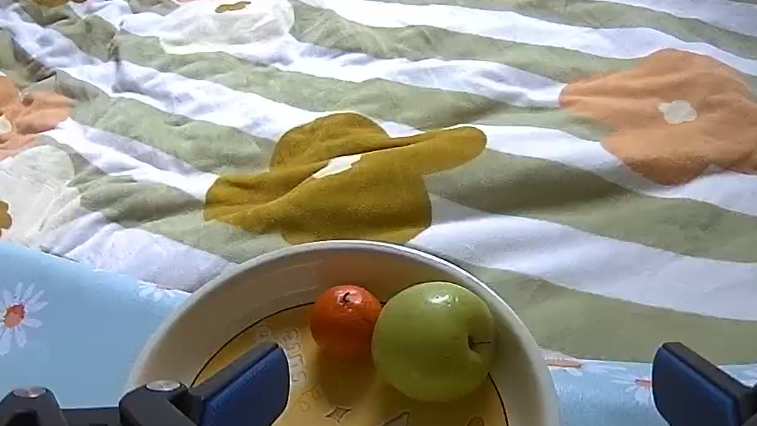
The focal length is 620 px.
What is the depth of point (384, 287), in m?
0.309
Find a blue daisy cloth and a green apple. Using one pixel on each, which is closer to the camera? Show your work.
Blue daisy cloth: at (26, 317), depth ≈ 31.5 cm
Green apple: at (433, 339), depth ≈ 25.6 cm
Compare the depths: 25.6 < 31.5
Closer to the camera: green apple
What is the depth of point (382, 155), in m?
0.652
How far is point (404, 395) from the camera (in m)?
0.267
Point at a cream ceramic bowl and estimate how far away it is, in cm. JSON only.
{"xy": [282, 280], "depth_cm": 31.0}
